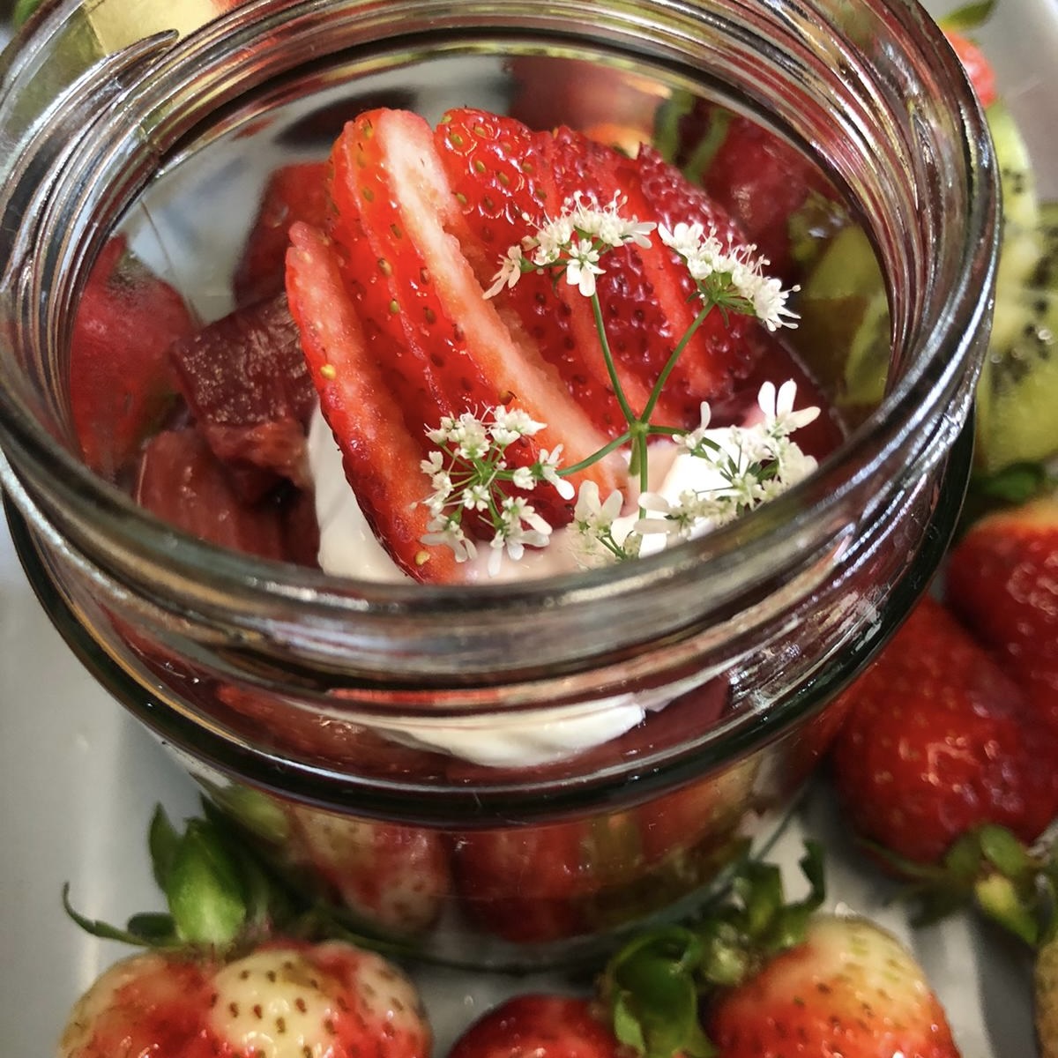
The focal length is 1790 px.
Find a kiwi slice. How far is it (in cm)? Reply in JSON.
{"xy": [1015, 200], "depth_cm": 17.2}
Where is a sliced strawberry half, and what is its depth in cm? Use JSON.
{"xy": [455, 294], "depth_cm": 12.9}
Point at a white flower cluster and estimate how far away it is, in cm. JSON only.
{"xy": [718, 450], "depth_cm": 12.3}
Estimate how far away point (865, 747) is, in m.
0.153
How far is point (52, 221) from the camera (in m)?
0.131
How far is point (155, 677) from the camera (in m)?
0.125
